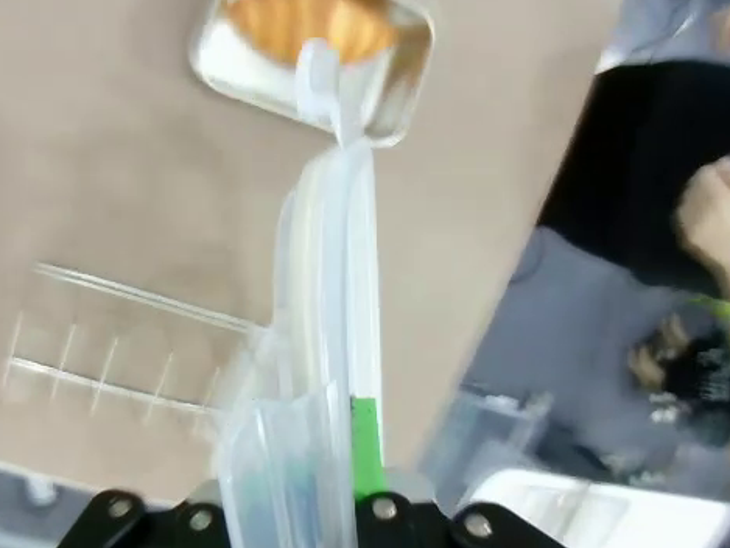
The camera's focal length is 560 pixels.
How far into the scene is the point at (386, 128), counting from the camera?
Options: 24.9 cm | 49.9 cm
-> 49.9 cm
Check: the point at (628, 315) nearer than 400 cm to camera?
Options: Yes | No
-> Yes
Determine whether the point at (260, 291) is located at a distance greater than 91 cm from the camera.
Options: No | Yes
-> No
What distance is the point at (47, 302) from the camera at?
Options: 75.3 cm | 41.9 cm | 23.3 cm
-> 41.9 cm
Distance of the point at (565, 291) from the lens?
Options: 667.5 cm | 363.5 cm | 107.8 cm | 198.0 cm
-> 198.0 cm
